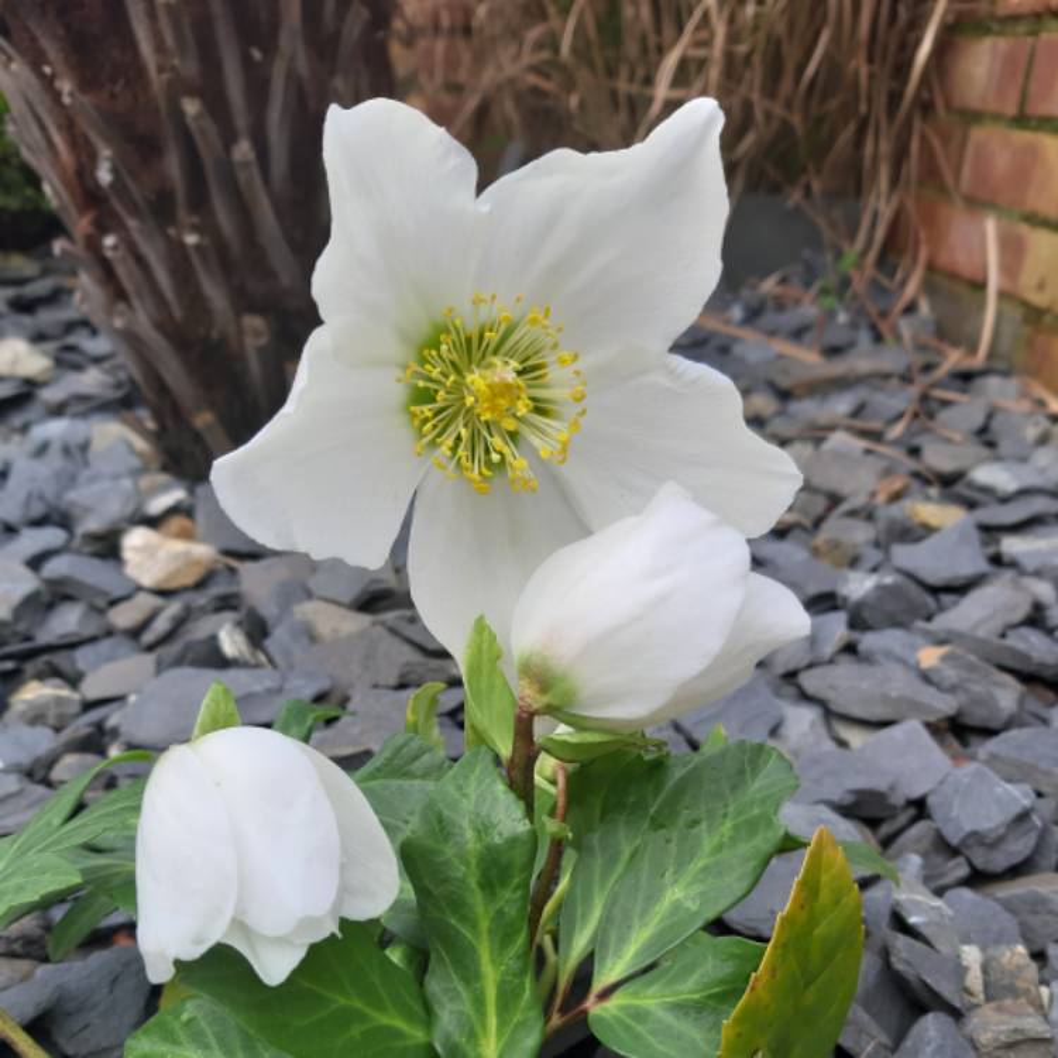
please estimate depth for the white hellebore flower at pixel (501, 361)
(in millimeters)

The white hellebore flower at pixel (501, 361) has a depth from the camera of 272 mm.

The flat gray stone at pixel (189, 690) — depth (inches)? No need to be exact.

The camera sees the flat gray stone at pixel (189, 690) at a depth of 15 in.

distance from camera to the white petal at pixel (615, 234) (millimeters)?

From where the picture was taken, the white petal at pixel (615, 234) is about 262 mm away.

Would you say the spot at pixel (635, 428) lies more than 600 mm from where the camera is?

Nope

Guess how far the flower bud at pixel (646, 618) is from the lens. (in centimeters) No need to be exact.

The depth of the flower bud at pixel (646, 618) is 23 cm.

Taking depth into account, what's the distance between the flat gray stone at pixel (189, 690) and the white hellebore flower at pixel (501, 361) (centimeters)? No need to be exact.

The flat gray stone at pixel (189, 690) and the white hellebore flower at pixel (501, 361) sit about 14 cm from each other.

